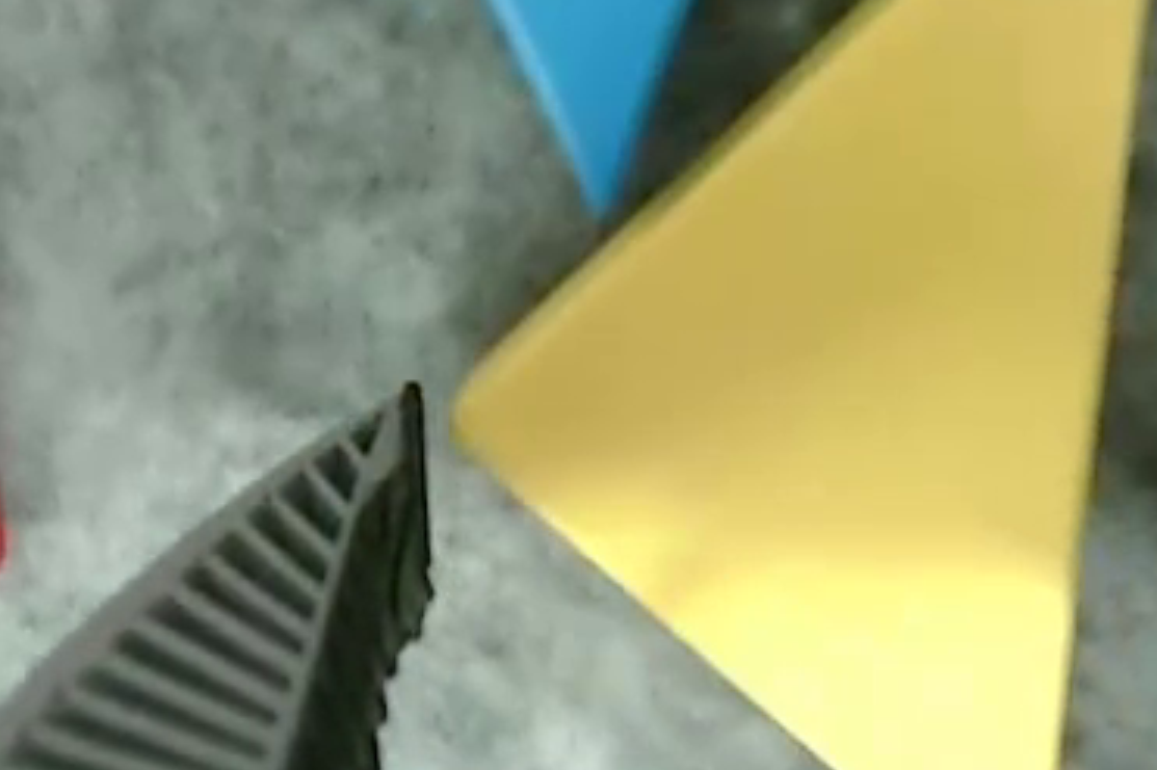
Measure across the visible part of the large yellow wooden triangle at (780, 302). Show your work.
Physical size ≈ 3.7 cm
Opposite edges: (568, 277), (1107, 341)
Size in the image = √((1107 - 568)² + (341 - 277)²) = 543 px
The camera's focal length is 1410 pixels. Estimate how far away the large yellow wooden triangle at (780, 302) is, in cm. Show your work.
Distance from the camera = focal length · physical size / size in the image = 1410 · 3.7 / 543 = 9.6 cm
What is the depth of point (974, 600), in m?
0.106
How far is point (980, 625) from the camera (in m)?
0.107
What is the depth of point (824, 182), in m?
0.095
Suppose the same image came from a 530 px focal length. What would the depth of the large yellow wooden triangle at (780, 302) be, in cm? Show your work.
Distance from the camera = focal length · physical size / size in the image = 530 · 3.7 / 543 = 3.6 cm
